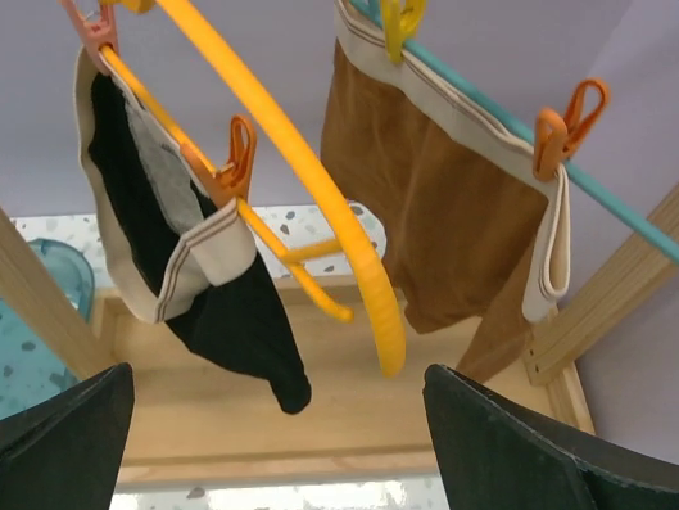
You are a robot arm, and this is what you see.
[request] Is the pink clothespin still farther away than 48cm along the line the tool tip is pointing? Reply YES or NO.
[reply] NO
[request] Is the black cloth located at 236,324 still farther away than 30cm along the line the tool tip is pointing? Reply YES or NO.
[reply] NO
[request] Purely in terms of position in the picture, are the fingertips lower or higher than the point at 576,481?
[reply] higher
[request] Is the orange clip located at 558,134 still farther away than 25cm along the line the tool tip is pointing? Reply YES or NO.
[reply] NO
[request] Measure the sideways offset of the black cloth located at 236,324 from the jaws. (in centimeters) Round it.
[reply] left by 3cm
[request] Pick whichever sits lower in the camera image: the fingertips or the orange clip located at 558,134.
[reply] the fingertips
